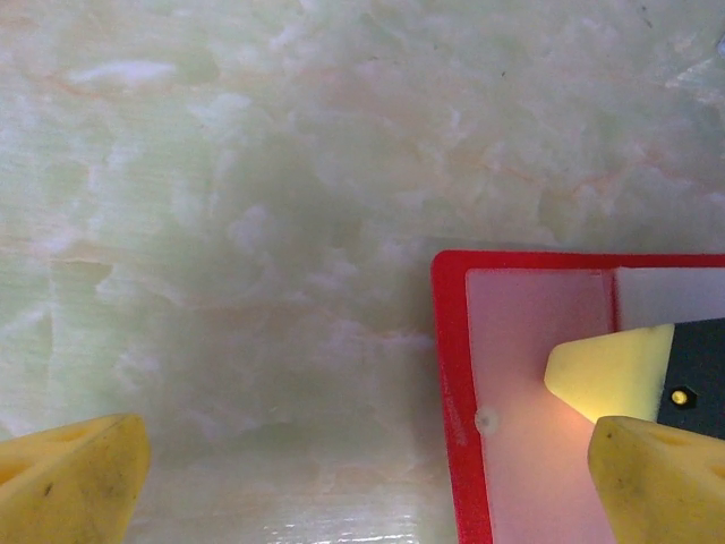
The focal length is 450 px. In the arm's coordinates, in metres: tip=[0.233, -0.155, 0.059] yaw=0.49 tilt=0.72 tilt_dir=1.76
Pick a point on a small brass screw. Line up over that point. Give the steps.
Small brass screw: pixel (680, 397)
Going straight down, the gripper lands at: (330, 390)
Offset right in the image ≈ 0.079 m
Offset up in the image ≈ 0.002 m
Image right, in the arm's axes = (cos(yaw), sin(yaw)) = (cos(0.49), sin(0.49)) = (0.882, 0.471)
Image up, in the arm's axes = (-sin(yaw), cos(yaw)) = (-0.471, 0.882)
Move = offset right × image right + offset up × image up = 0.079 × (0.882, 0.471) + 0.002 × (-0.471, 0.882) = (0.069, 0.039) m
Target = tip + move = (0.233, -0.155) + (0.069, 0.039) = (0.302, -0.116) m
Distance to move = √(0.069² + 0.039²) = 0.079 m
Lined up to begin with (within 0.02 m)? 0.079 ≥ 0.02, so no
